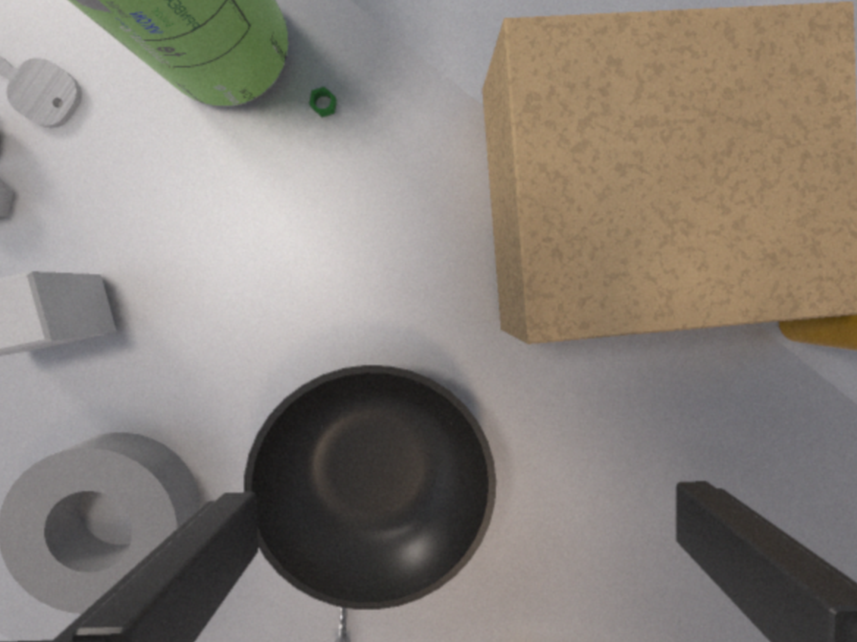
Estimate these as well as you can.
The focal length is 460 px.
approach-axis distance from the gripper tips to the roll of tape at (57, 525) - 7.3 cm
the key at (37, 88) distance from fingertips - 22.7 cm
offset from gripper axis to the spot at (266, 538) - 7.3 cm to the left / 4.1 cm down
TCP centering move for the roll of tape at (57, 525) - 15.7 cm to the left / 3.9 cm down
the box at (674, 169) left-right offset from the fingertips - 6.9 cm to the right
the block at (43, 311)/the spot at (600, 430) closer to jaws - the spot at (600, 430)
left-right and up-down from the gripper axis to the bolt at (342, 639) - 4.9 cm to the left / 9.7 cm down
lateral gap from the jaws to the nut at (317, 96) - 5.7 cm to the left
